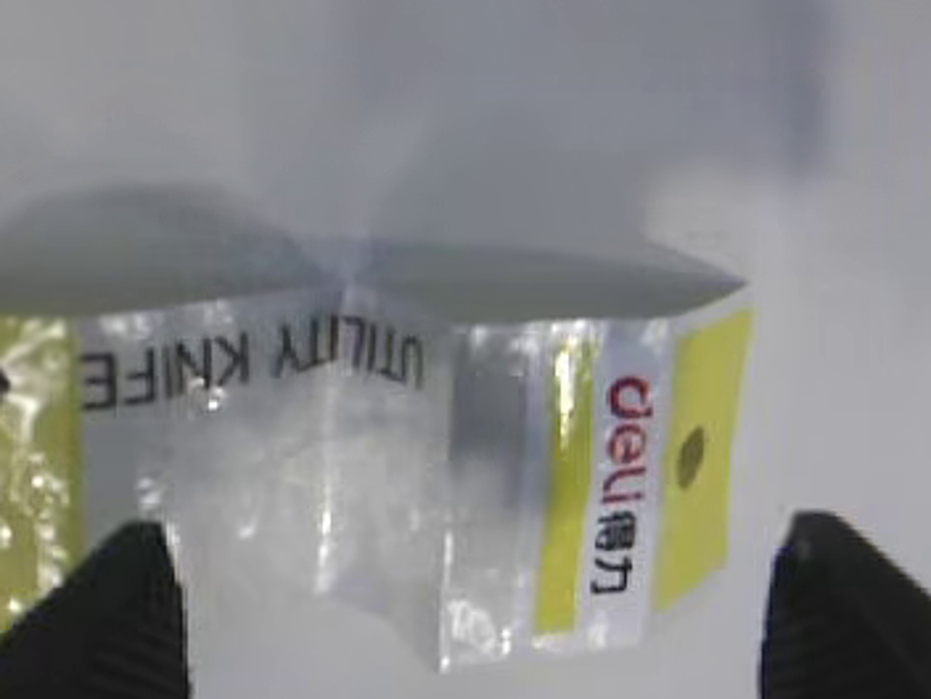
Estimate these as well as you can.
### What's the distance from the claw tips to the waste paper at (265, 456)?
roughly 3.8 cm

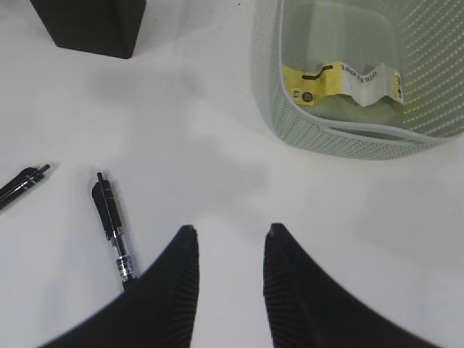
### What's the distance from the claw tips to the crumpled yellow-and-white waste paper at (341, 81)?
roughly 24.9 cm

